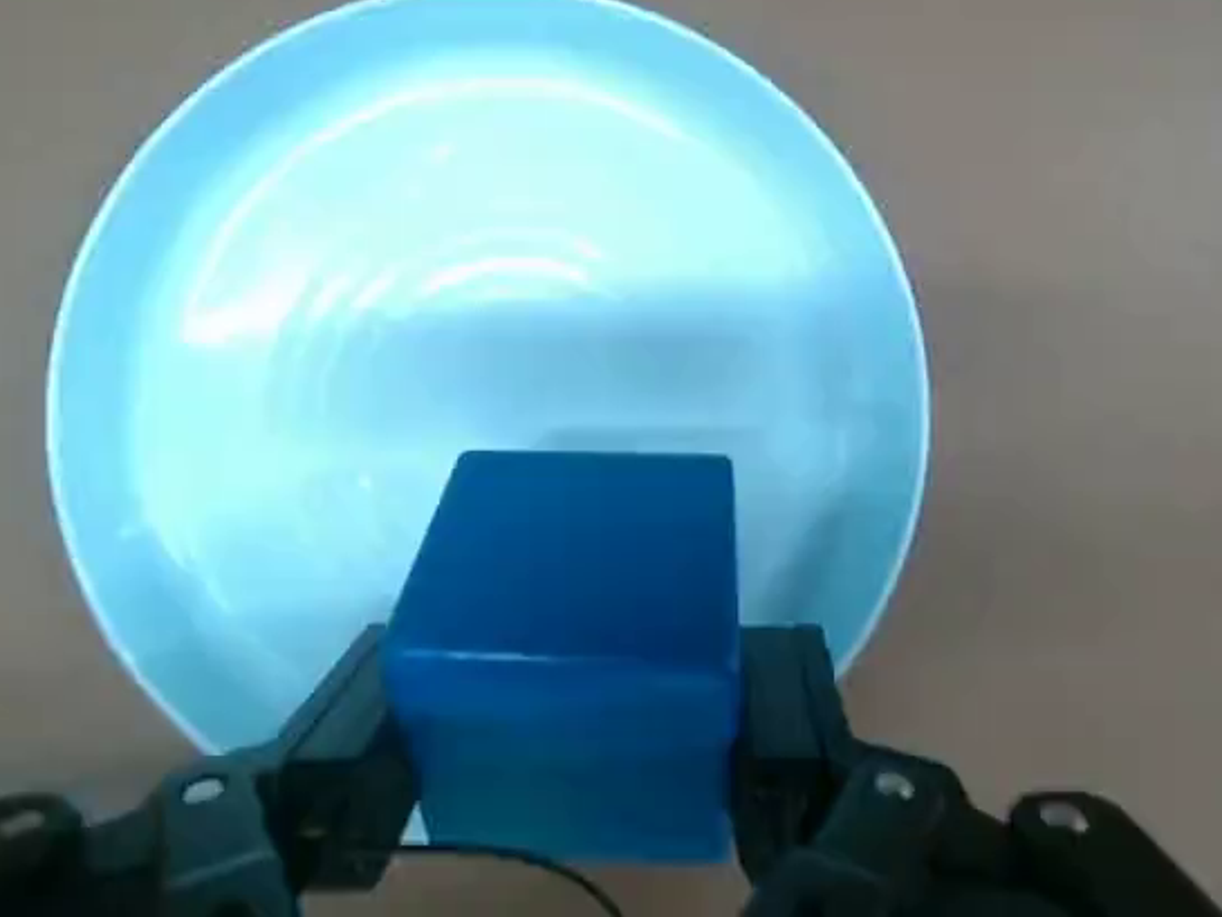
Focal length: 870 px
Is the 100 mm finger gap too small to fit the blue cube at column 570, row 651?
no

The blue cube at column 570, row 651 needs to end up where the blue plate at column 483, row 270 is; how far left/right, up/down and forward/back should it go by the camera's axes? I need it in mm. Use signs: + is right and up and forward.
[-28, +61, +89]

